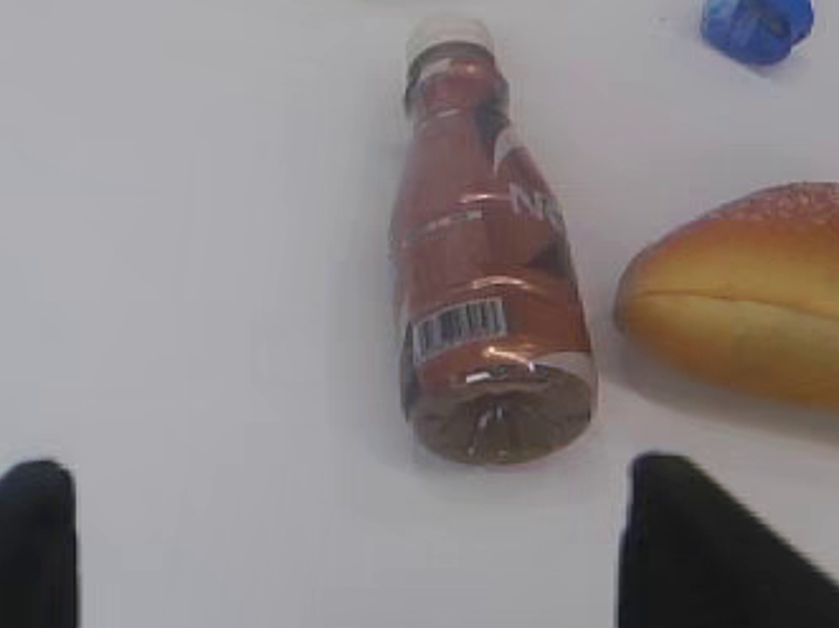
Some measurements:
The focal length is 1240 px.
<question>In the photo, does the bottle appear to the left of the hand? Return a boolean.</question>
<answer>false</answer>
